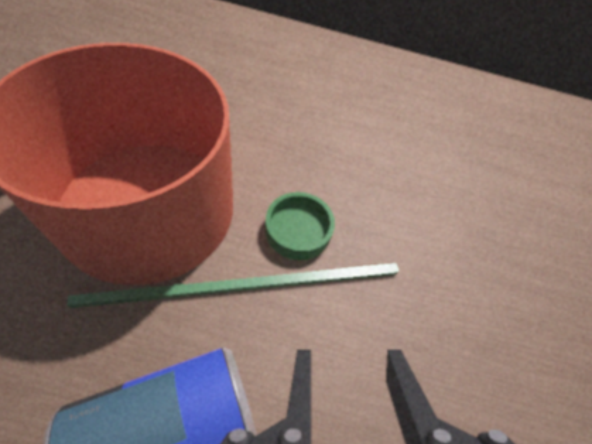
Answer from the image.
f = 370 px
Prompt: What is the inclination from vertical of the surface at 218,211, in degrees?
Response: 1°

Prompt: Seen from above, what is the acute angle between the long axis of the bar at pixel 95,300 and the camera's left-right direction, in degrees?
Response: 9°

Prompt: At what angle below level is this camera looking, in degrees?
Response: 56°

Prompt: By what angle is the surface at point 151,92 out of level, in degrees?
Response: 89°

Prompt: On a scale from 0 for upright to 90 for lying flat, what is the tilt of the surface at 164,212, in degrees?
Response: 0°

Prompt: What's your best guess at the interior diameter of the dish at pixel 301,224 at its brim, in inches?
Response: 2.3 in

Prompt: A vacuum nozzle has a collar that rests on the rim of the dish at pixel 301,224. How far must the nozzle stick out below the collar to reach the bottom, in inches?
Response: 0.6 in

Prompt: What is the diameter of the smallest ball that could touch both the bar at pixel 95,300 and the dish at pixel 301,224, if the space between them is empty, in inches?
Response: 0.6 in

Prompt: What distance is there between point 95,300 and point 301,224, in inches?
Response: 7.6 in

